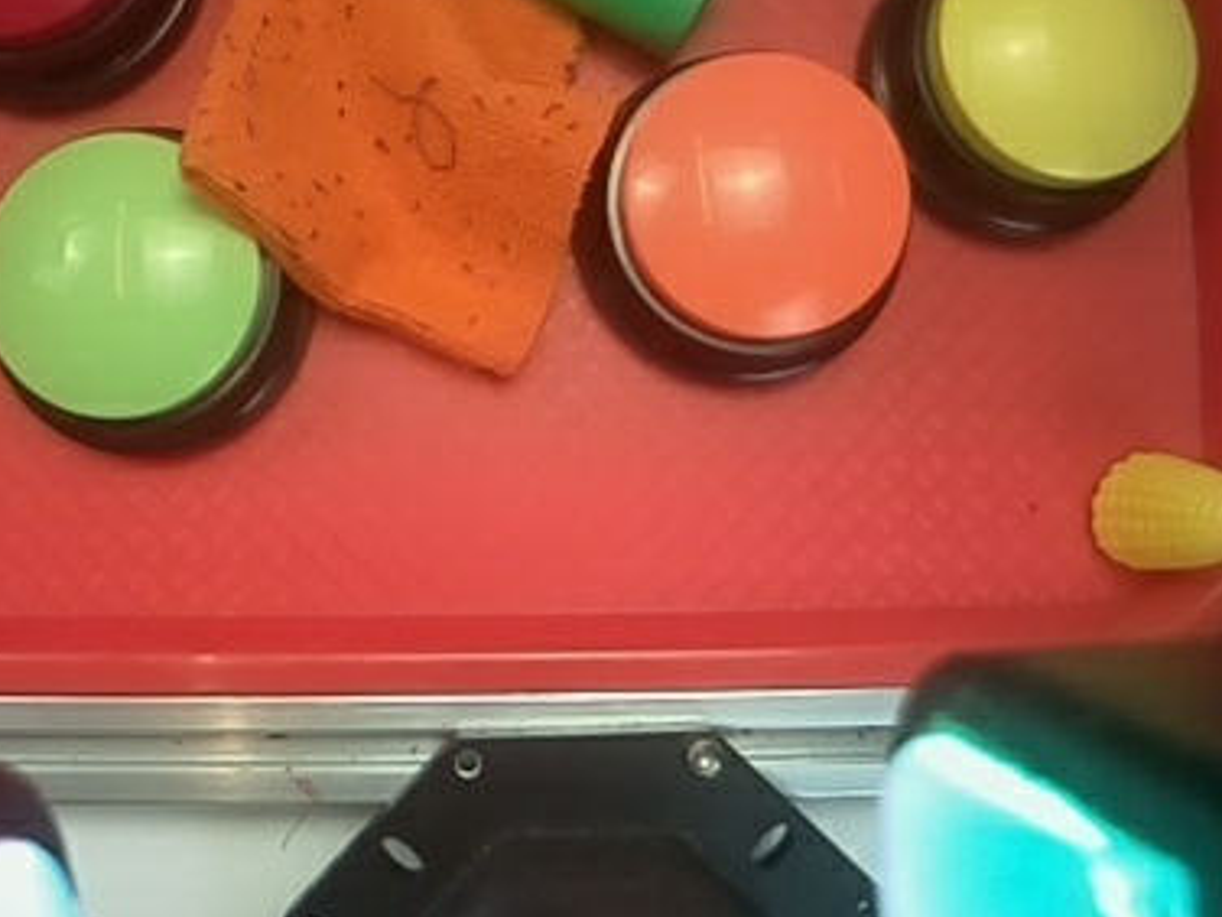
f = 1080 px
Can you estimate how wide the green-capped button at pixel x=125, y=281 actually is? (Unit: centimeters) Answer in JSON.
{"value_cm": 6}
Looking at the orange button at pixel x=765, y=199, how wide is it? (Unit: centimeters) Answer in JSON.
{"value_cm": 7}
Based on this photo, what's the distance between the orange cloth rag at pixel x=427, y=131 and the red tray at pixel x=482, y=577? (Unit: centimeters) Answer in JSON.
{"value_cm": 12}
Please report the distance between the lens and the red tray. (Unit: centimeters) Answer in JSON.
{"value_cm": 29}
